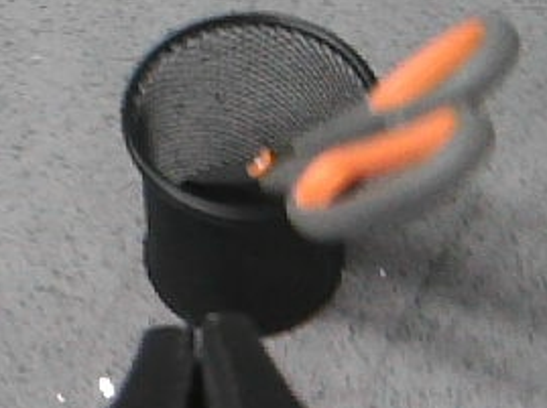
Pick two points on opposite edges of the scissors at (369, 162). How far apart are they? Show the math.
True span ≈ 7.2 cm
Edges: (289, 215), (506, 74)
Apparent span = √((506 − 289)² + (215 − 74)²) = 259 px
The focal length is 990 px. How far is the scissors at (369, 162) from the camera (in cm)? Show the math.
Depth = focal length × true span ÷ apparent span = 990 × 7.2 ÷ 259 = 27.5 cm
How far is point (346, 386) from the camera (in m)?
0.37
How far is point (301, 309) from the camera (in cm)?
37.7
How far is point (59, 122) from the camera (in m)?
0.45
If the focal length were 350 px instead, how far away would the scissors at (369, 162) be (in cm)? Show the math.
Depth = focal length × true span ÷ apparent span = 350 × 7.2 ÷ 259 = 9.7 cm
